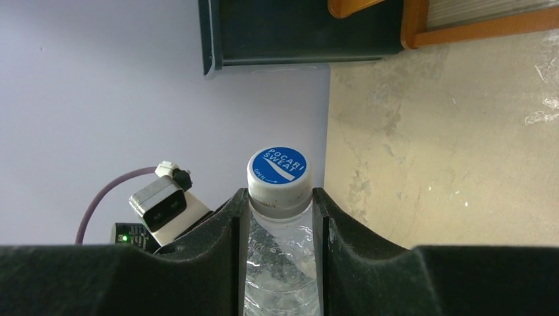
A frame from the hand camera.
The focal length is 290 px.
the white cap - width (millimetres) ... 27
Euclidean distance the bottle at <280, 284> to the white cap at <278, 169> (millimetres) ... 60
